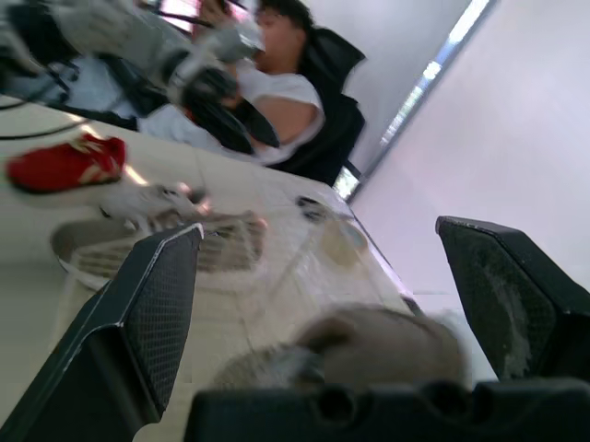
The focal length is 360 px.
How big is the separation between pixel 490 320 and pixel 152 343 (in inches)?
2.79

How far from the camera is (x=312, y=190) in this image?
34.47 inches

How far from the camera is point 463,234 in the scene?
0.09 meters

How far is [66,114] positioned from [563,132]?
994 millimetres

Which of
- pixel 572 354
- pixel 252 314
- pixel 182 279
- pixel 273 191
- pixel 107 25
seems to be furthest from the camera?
pixel 273 191

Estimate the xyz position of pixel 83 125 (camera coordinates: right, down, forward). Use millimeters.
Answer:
(-378, -163, 638)

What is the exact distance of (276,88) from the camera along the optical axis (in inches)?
39.86

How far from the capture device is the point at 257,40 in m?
0.40

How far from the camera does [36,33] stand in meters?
0.35

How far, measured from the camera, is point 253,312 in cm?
50.2

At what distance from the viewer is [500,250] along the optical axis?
7.4 cm

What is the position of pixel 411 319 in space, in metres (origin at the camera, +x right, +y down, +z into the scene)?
(0.047, 0.041, 0.146)

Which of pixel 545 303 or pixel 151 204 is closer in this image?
pixel 545 303

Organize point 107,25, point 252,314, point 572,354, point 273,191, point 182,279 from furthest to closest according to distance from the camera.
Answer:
point 273,191 > point 252,314 > point 107,25 > point 182,279 > point 572,354

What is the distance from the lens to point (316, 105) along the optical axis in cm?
105.8

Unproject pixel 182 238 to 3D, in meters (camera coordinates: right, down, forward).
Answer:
(-0.028, 0.005, 0.089)

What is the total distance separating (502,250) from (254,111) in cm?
38.5

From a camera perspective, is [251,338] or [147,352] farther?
[251,338]

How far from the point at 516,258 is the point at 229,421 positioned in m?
0.06

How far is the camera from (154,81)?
387 millimetres

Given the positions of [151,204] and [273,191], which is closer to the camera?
[151,204]

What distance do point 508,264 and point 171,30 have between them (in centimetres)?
40.8
